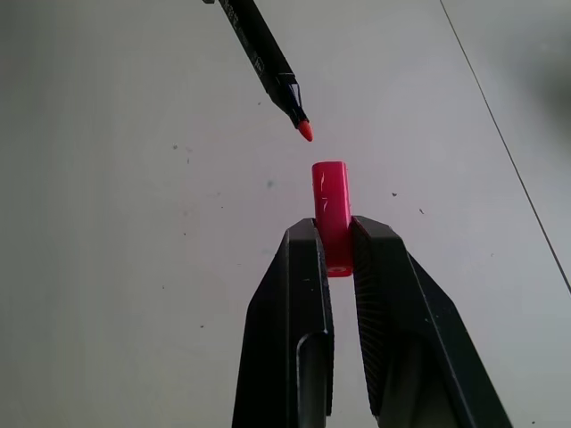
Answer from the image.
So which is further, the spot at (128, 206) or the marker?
The spot at (128, 206).

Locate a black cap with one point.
Can't see any black cap.

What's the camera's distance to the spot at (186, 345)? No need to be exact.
Approximately 15 centimetres.

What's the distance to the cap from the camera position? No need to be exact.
Approximately 10 centimetres.

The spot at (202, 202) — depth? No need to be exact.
Approximately 18 centimetres.

